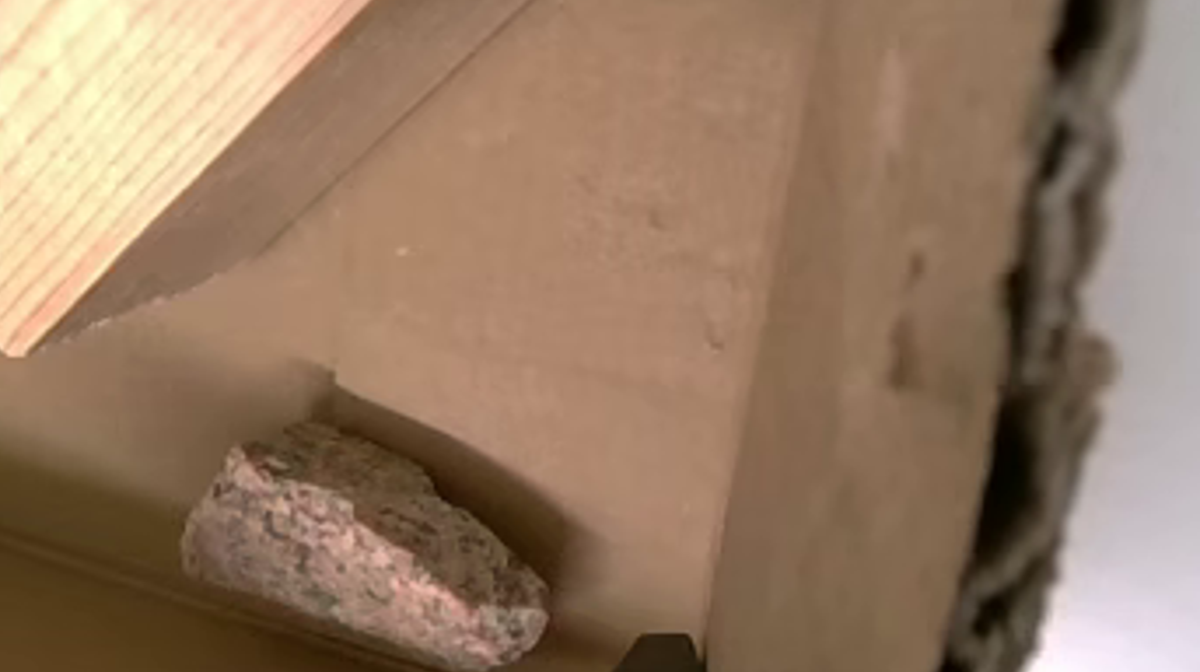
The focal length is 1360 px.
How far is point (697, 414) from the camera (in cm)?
22.8
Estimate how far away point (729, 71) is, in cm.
20.7
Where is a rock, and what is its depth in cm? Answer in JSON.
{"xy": [327, 526], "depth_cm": 23.4}
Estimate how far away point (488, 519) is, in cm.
25.0
